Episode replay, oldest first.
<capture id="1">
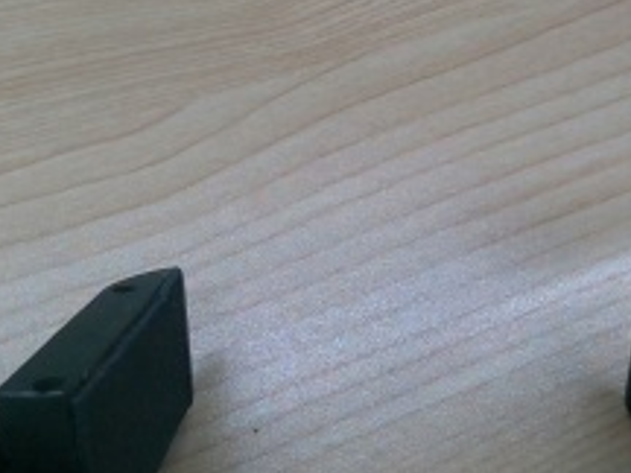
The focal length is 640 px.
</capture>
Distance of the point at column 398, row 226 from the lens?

0.12 m

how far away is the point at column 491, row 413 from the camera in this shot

0.10 m

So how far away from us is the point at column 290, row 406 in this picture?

0.10 m

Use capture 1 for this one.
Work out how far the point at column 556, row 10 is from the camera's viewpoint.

0.15 m

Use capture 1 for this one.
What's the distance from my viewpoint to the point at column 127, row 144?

0.14 m

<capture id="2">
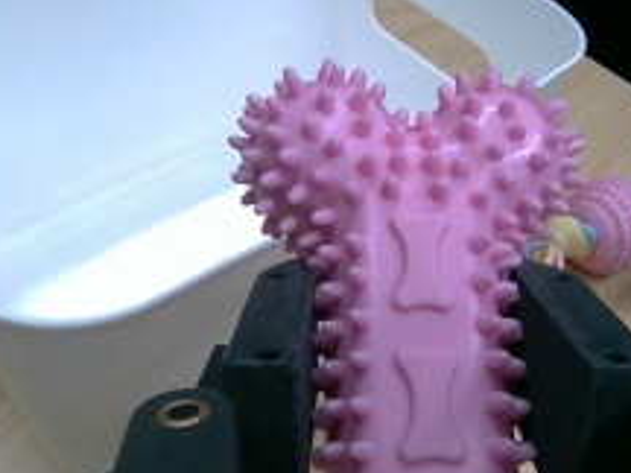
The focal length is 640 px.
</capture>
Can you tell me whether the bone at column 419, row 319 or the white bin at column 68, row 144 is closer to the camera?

The bone

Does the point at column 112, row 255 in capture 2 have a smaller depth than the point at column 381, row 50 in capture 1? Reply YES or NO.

NO

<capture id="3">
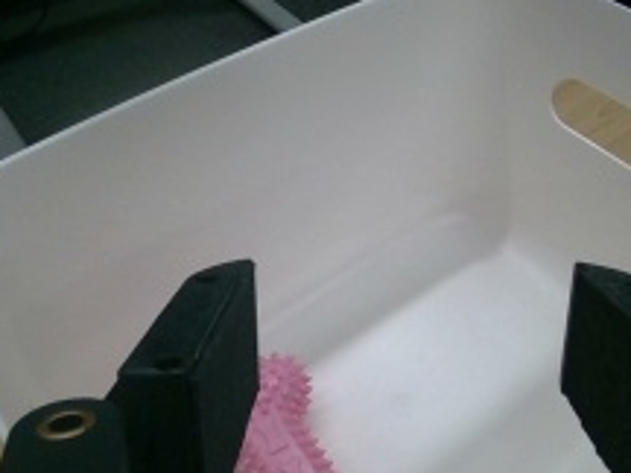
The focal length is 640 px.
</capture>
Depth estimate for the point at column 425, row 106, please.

0.31 m

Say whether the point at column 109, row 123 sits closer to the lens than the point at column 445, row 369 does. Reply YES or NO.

YES

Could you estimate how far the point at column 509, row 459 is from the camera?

0.27 m

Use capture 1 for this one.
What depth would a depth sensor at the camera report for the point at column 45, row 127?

0.14 m

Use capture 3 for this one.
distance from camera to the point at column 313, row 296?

0.33 m

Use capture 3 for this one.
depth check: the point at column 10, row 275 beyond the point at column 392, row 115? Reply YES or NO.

NO

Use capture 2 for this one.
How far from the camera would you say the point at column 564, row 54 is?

0.27 m

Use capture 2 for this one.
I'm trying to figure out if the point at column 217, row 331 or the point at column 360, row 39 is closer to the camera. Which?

The point at column 217, row 331

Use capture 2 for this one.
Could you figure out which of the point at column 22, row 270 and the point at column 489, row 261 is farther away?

The point at column 22, row 270

